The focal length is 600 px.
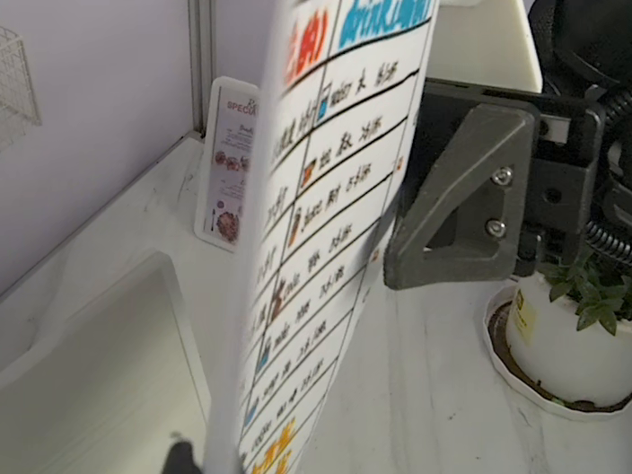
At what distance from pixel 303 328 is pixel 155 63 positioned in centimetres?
80.5

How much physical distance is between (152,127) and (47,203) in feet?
0.715

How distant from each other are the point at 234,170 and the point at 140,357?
0.381 meters

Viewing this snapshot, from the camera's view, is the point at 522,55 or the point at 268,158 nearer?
the point at 268,158

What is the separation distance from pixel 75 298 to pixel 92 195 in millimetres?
162

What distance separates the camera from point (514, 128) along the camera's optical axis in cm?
22.8

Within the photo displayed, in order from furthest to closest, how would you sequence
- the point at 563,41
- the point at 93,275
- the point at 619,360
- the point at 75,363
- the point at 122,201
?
the point at 122,201, the point at 93,275, the point at 619,360, the point at 75,363, the point at 563,41

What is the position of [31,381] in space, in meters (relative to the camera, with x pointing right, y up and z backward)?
(-0.176, -0.083, -0.365)

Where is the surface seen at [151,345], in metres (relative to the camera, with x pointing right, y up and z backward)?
(-0.121, -0.072, -0.438)

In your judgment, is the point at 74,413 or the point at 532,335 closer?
the point at 74,413

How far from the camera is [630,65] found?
280mm

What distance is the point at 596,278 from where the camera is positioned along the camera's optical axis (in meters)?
0.634

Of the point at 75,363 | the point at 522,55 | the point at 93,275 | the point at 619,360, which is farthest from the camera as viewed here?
the point at 93,275

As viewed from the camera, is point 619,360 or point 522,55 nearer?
point 522,55

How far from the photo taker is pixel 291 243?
11.4 cm

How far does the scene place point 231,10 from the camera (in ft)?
2.913

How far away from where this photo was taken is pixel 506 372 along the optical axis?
0.746 metres

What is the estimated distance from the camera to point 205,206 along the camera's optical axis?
0.816 metres

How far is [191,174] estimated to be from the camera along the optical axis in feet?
3.060

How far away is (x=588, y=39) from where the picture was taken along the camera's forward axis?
0.282 meters

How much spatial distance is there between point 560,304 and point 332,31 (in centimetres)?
61.2

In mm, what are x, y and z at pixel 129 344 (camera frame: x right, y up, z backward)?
(-132, -69, -422)
